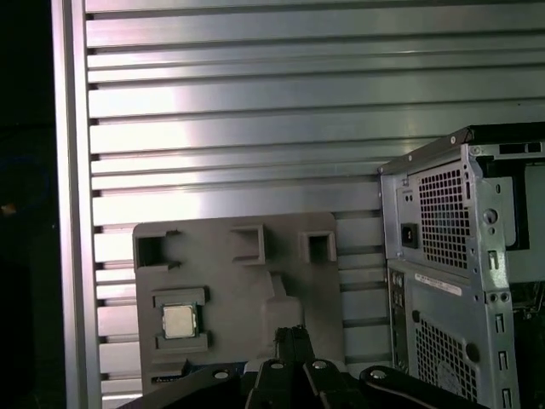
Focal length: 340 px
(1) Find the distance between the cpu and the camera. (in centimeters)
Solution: 34.5
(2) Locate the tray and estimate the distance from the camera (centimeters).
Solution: (230, 285), 36.1 cm
